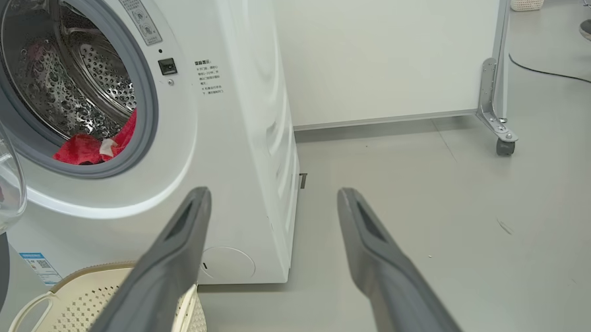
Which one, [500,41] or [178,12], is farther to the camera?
[500,41]

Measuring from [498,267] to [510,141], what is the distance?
0.427 metres

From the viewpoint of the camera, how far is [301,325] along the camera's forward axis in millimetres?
573

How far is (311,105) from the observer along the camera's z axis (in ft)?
3.485

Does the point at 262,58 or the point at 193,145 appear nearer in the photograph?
the point at 193,145

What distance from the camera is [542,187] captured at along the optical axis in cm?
82.7

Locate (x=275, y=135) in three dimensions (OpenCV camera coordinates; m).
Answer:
(-0.043, -0.062, 0.650)

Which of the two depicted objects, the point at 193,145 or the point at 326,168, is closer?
the point at 193,145

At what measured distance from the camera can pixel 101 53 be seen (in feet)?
2.294

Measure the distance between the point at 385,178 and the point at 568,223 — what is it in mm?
408

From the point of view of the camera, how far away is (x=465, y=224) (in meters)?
0.749

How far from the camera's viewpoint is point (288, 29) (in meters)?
0.941

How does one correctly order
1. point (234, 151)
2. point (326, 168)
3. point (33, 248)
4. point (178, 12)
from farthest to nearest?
point (326, 168) → point (33, 248) → point (234, 151) → point (178, 12)

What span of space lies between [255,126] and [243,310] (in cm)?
37.2

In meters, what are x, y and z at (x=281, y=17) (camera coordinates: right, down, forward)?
(-0.042, -0.411, 0.924)

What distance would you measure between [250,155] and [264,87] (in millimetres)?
174

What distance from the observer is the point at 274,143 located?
0.624 metres

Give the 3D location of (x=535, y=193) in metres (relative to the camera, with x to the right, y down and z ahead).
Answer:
(0.569, 0.066, 0.813)

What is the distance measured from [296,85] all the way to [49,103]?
26.18 inches

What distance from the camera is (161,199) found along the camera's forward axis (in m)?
0.528

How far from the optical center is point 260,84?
1.833 ft

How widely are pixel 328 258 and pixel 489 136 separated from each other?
27.81 inches

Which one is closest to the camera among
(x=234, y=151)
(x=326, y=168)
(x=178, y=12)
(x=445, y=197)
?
(x=178, y=12)
